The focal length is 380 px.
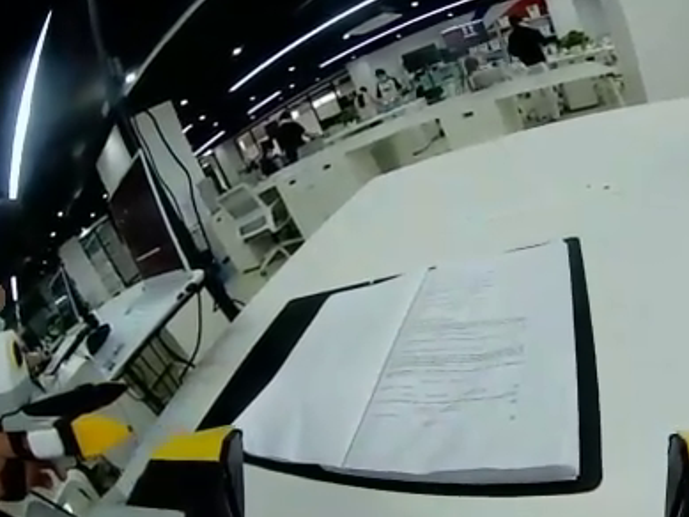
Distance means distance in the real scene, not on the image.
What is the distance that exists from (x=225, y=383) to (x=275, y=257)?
306.9 cm

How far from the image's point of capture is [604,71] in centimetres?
175.7

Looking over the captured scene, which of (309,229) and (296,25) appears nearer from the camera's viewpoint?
(309,229)

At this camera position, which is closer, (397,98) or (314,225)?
(314,225)

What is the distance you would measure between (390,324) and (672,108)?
3.003ft

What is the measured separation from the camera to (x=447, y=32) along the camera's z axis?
436.3 centimetres

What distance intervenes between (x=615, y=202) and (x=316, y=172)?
2586mm

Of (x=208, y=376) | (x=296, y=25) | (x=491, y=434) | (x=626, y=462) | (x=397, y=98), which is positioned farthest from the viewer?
(x=397, y=98)

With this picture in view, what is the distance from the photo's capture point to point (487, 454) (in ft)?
0.70

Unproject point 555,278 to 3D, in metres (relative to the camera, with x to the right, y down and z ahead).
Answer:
(0.215, 0.020, 0.341)

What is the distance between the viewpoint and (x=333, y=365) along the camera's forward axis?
0.42m

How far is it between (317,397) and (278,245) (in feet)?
10.39

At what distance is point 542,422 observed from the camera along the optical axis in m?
0.21

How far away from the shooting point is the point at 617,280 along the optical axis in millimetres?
294

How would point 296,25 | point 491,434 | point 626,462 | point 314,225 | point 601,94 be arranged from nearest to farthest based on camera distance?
point 626,462 < point 491,434 < point 314,225 < point 601,94 < point 296,25

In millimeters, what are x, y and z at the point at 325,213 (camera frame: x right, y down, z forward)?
(-160, -353, 2946)

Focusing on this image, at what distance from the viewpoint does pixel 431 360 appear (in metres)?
0.34

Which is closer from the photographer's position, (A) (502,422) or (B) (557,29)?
(A) (502,422)

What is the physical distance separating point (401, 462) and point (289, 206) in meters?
2.92

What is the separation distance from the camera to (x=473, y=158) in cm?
93.4

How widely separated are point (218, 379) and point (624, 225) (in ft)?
2.06

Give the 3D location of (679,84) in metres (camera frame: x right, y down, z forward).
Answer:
(2.198, -1.316, 1.606)

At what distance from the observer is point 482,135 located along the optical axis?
2.24 metres
